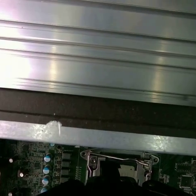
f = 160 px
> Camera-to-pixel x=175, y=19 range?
23.4 cm
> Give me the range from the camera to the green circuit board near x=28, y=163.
20.4 cm
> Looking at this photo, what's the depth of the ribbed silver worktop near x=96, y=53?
23.2 cm
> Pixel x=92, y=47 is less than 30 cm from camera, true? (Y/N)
Y
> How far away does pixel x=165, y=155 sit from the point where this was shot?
21.2 cm
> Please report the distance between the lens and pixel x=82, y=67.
23.4 cm
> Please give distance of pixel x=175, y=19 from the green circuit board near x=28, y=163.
28.4 cm
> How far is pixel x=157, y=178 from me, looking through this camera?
21.1 cm
